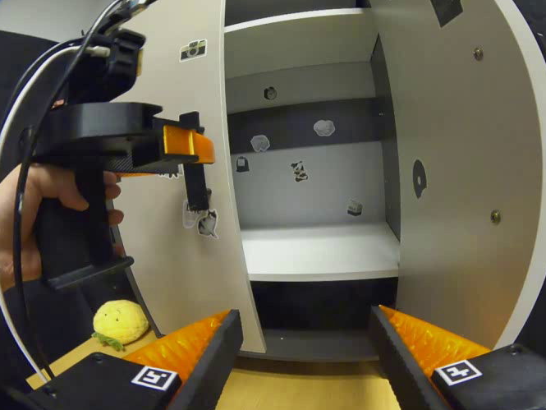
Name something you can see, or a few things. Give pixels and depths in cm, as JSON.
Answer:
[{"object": "yellow plush toy", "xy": [121, 322], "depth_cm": 53.7}]

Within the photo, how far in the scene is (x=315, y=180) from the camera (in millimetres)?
602

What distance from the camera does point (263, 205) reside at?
645mm

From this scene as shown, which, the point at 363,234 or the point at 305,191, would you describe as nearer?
the point at 363,234

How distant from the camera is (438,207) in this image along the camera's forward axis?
0.185 meters

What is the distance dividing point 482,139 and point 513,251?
69 millimetres

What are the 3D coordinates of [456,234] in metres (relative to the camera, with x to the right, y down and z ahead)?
(0.127, 0.025, 0.149)

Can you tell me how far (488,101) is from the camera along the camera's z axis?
0.086 meters

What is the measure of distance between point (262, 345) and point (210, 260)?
0.208m

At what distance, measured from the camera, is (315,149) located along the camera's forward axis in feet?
1.925

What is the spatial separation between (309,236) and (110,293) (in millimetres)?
932

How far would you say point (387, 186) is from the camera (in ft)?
1.726

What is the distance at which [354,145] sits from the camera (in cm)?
56.3

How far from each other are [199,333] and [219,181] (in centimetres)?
24.2

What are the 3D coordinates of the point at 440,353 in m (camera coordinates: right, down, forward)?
(0.068, 0.074, 0.077)

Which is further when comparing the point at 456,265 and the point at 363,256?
the point at 363,256

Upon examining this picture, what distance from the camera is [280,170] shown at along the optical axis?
61.7cm

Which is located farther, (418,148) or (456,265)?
(418,148)
